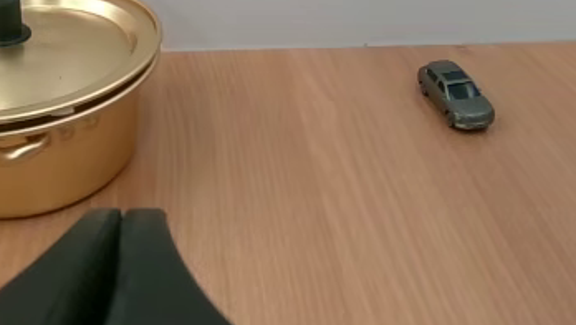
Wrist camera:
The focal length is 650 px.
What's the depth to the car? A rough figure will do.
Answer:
410 mm
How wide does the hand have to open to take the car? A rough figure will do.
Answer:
28 mm
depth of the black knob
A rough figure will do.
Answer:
342 mm
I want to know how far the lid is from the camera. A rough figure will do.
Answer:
348 mm
